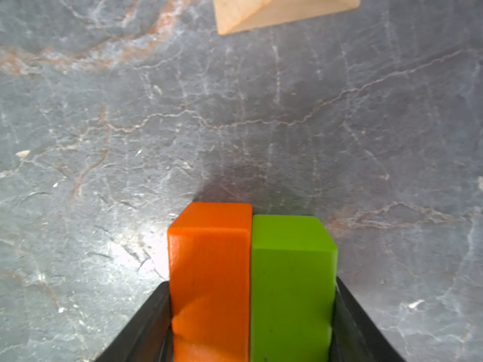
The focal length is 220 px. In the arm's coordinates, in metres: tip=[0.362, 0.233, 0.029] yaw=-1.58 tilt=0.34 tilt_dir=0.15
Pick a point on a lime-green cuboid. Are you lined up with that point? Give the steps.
Lime-green cuboid: at (294, 250)
Spot straight below the gripper: (254, 303)
Error right in the image ~ 0.014 m
Error up in the image ~ 0.028 m
Image right, in the arm's axes = (cos(yaw), sin(yaw)) = (cos(-1.58), sin(-1.58)) = (-0.009, -1.000)
Image up, in the arm's axes = (-sin(yaw), cos(yaw)) = (1.000, -0.009)
Move = error right * image right + error up * image up = 0.014 * (-0.009, -1.000) + 0.028 * (1.000, -0.009) = (0.028, -0.014) m
Goal = tip + move = (0.362, 0.233) + (0.028, -0.014) = (0.390, 0.219) m
Distance to move = sqrt(0.028**2 + (-0.014)**2) = 0.031 m
Lined up (within 0.02 m)? 0.031 >= 0.02, so no
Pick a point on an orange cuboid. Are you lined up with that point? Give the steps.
Orange cuboid: at (210, 232)
Spot straight below the gripper: (254, 303)
Error right in the image ~ -0.016 m
Error up in the image ~ 0.033 m
Image right, in the arm's axes = (cos(yaw), sin(yaw)) = (cos(-1.58), sin(-1.58)) = (-0.009, -1.000)
Image up, in the arm's axes = (-sin(yaw), cos(yaw)) = (1.000, -0.009)
Move = error right * image right + error up * image up = -0.016 * (-0.009, -1.000) + 0.033 * (1.000, -0.009) = (0.033, 0.016) m
Goal = tip + move = (0.362, 0.233) + (0.033, 0.016) = (0.395, 0.249) m
Distance to move = sqrt(0.033**2 + 0.016**2) = 0.037 m
Lined up (within 0.02 m)? 0.037 >= 0.02, so no
